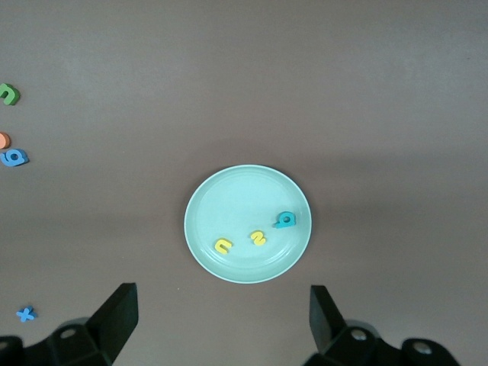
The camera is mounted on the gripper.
Q: By how much should the gripper move forward to bring its tips level with the blue plate at (x=241, y=201)?
[A] 308 mm
[B] 100 mm
[C] 541 mm
[D] 175 mm
A: A
Q: How far apart sideways are the gripper tips and the blue plate at (x=241, y=201), and in what direction in millimetres?
A: Right 6 mm.
